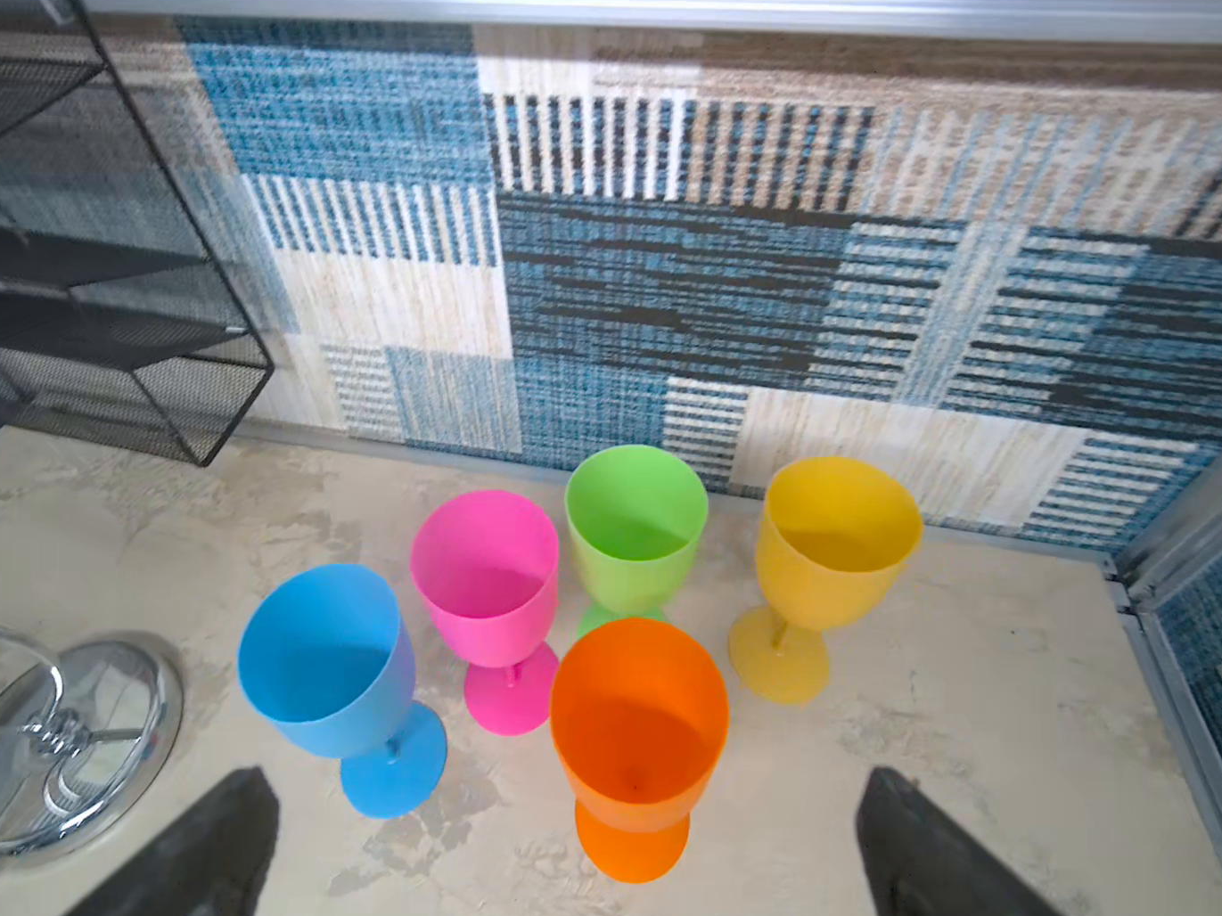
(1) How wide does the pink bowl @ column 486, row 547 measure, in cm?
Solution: 8.9cm
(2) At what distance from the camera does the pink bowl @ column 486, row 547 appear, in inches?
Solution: 15.1in
